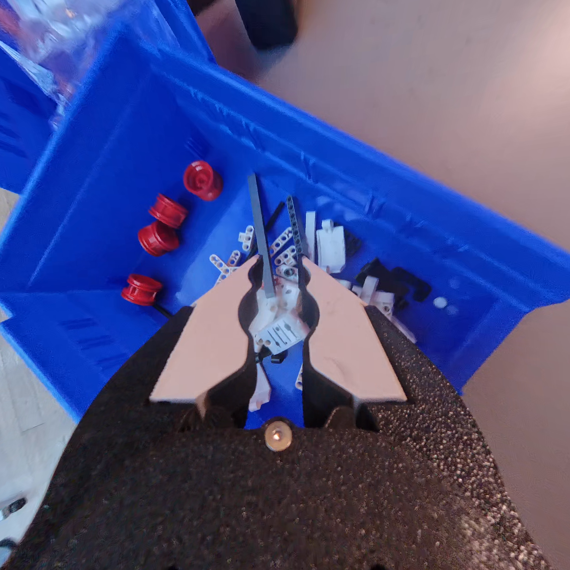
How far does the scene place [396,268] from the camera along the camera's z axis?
0.600ft

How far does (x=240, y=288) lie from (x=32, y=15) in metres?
0.38

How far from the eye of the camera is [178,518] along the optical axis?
0.135ft

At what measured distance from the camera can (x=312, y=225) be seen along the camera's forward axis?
8.05 inches

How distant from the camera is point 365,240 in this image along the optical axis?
19.0cm

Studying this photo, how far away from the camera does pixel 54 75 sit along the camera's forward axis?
235mm

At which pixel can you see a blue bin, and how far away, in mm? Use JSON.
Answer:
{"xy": [339, 148], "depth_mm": 113}

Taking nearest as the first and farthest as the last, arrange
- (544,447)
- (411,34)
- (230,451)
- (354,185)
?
(230,451) < (354,185) < (544,447) < (411,34)

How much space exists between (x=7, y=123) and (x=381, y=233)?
0.36 metres

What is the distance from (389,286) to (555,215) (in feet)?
0.41

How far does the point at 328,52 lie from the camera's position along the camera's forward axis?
0.22 m

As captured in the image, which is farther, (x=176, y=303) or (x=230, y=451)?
(x=176, y=303)

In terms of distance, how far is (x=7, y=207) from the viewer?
4.405 feet

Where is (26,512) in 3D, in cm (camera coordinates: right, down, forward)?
(-132.2, 116.7, 122.5)

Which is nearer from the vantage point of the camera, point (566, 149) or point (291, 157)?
point (291, 157)

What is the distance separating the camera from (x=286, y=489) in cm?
4.4

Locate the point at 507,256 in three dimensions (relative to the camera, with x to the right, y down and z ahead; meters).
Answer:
(0.097, -0.012, 0.104)

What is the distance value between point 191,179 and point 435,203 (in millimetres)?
209
